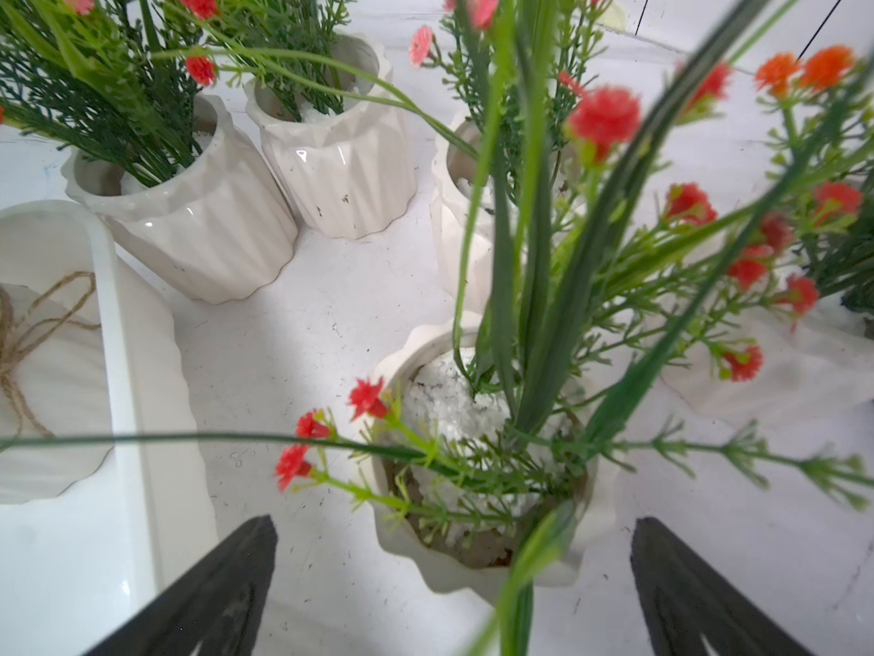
Looking at this image, would you say the pot at pixel x=208, y=228 sits more than 40 cm from the gripper's fingertips in a direct line?
a: No
b: Yes

a

As pictured, is the potted gypsophila at pixel x=172, y=176 to the right or the left of the gripper fingers?
a: right
b: left

b

Should the gripper go down or up in the frame to widen its gap from the potted gypsophila at pixel x=172, y=176?
a: up
b: down

b

